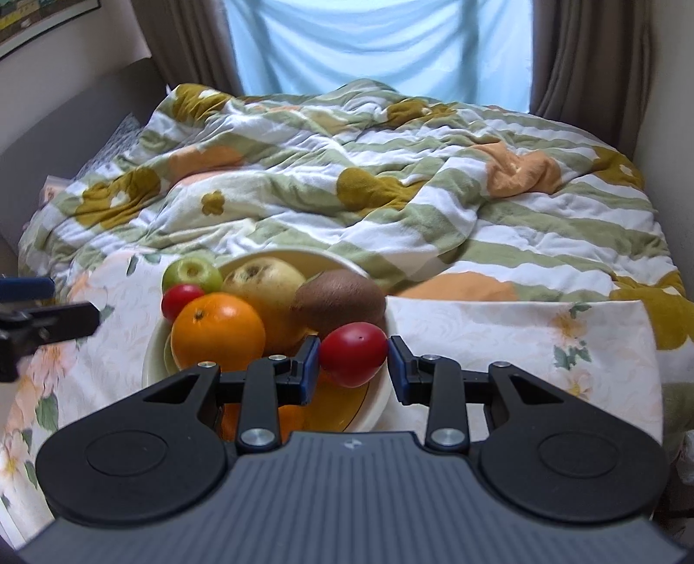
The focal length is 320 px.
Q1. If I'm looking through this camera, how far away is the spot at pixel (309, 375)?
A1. Close to 11 centimeters.

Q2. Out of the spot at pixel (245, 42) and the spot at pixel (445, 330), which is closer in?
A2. the spot at pixel (445, 330)

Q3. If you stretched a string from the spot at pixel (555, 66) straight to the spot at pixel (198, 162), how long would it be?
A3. Looks like 116 centimeters.

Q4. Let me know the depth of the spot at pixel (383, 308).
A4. Around 20 centimeters.

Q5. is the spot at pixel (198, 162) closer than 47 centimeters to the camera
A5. no

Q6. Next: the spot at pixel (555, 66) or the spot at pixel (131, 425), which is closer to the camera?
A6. The spot at pixel (131, 425) is the nearer one.

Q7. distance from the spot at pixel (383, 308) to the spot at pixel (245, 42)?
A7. Roughly 150 centimeters.

